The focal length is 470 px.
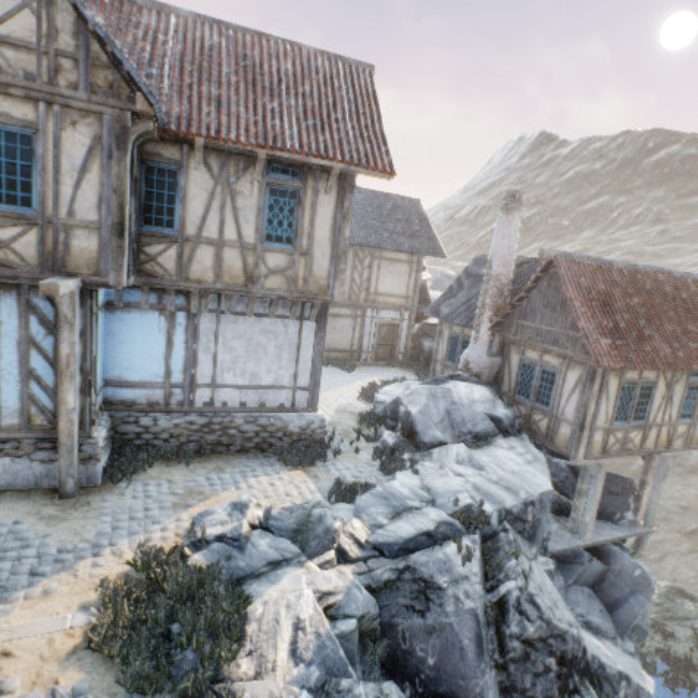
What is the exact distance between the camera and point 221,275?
1040 cm

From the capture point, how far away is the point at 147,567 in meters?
7.07

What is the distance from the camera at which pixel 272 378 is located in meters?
11.9

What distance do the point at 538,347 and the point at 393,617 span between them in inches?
420

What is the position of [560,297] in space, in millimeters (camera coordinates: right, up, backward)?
(6591, 1590, -14380)

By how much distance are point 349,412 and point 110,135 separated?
10491mm

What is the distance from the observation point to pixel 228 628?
5991mm

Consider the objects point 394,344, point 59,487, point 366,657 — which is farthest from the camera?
point 394,344

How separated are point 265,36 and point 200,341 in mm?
7510

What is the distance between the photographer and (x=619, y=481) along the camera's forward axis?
1711cm

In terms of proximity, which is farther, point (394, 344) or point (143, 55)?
point (394, 344)

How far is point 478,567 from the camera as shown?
26.5 feet

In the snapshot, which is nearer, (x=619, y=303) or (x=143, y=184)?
(x=143, y=184)

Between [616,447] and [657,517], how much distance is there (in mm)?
18432

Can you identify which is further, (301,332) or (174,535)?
(301,332)

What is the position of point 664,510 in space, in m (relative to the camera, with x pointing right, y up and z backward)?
(19.55, -9.99, -28.18)

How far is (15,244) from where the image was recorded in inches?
322

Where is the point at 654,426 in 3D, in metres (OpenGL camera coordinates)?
(9.99, -2.55, -14.93)

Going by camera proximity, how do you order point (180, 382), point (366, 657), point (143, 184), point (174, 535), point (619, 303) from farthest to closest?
point (619, 303), point (180, 382), point (143, 184), point (174, 535), point (366, 657)

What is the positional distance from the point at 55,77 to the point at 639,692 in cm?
1804

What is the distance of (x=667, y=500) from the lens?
29.0 m

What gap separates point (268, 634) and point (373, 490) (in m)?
4.17

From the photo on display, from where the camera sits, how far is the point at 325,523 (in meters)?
8.14
